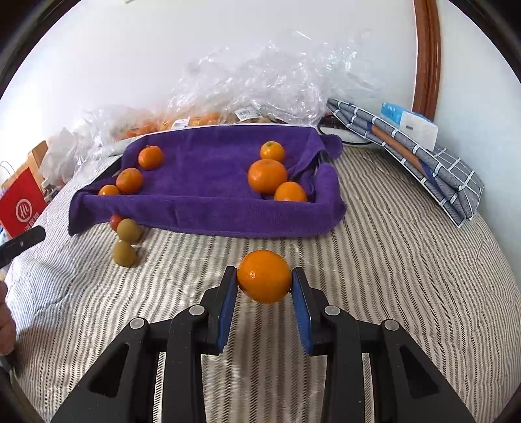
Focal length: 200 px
Input: Is the 5 cm finger gap too small to fit the tangerine at (263, 273)?
(1) No (2) Yes
Output: 1
Input: Look at the tangerine at (263, 273). Is the purple towel at (223, 200) closer to the camera than that, or farther?
(1) closer (2) farther
Output: 2
Input: As the frame is displayed, does the purple towel at (223, 200) sit down or up from the tangerine at (263, 273)?
(1) down (2) up
Output: 2
